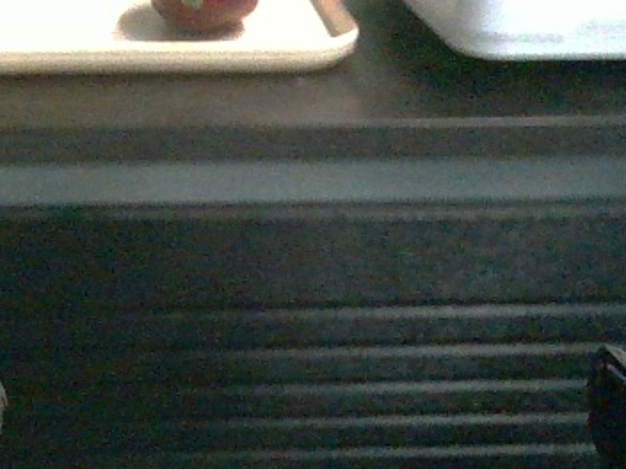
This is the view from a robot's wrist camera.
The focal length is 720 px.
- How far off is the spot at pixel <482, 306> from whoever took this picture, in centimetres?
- Around 33.0 centimetres.
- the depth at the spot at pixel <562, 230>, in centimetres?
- Close to 31.5 centimetres.
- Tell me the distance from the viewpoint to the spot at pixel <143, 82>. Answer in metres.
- Depth: 0.322 metres.
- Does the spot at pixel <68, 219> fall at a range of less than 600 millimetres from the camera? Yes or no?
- yes
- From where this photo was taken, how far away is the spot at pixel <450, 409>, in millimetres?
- It's about 358 millimetres away.
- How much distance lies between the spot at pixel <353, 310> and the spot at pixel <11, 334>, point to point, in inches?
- approx 5.9 inches
